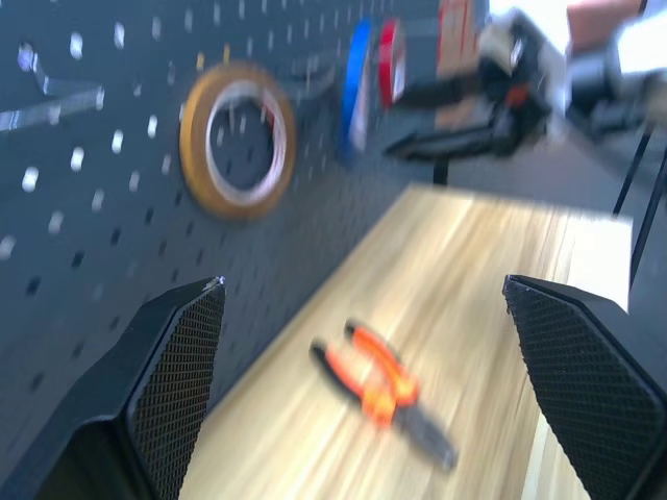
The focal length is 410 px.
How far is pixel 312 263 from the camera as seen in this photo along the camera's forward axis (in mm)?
428

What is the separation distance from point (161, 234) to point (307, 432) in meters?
0.187

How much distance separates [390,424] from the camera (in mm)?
316

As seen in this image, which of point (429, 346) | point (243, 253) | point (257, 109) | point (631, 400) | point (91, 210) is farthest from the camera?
point (429, 346)

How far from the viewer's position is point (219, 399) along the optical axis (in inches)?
13.82

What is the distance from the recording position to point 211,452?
31.5cm

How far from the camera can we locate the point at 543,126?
27.7 centimetres

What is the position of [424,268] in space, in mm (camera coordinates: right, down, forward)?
(103, 20, 470)

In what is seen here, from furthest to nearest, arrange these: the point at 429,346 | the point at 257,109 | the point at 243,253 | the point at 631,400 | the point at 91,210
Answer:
the point at 429,346 > the point at 243,253 > the point at 257,109 > the point at 91,210 > the point at 631,400

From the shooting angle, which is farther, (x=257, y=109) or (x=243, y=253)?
(x=243, y=253)

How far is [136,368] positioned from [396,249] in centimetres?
45.4

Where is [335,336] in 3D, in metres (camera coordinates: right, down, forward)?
(0.001, 0.083, 0.395)

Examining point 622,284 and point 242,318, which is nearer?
point 242,318

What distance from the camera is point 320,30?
32.3 cm

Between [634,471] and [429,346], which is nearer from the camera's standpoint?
[634,471]

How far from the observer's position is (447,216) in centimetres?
55.9

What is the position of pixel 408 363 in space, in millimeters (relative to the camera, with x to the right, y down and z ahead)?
(65, 99, 362)

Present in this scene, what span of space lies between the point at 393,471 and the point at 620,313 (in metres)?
0.261

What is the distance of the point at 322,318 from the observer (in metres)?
0.418

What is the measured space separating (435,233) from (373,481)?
318mm

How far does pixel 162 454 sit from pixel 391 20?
455 millimetres

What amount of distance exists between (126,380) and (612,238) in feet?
1.800

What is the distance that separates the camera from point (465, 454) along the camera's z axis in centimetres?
29.4
